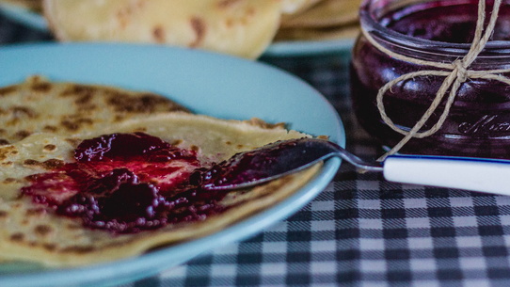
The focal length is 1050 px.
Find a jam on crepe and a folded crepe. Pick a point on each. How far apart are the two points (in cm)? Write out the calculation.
Jam on crepe: at (135, 183), depth ≈ 33.3 cm
Folded crepe: at (176, 0), depth ≈ 45.8 cm
Gap in the image plane ≈ 6.6 cm
Depth gap = 45.8 − 33.3 = 12.5 cm
Straight-line distance = √(gap in the image plane² + depth gap²) = √(6.6² + 12.5²) = 14.1 cm
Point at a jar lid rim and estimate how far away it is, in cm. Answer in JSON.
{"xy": [491, 44], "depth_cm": 33.1}
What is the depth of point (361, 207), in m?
0.347
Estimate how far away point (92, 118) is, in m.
0.386
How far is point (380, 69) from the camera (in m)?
0.353
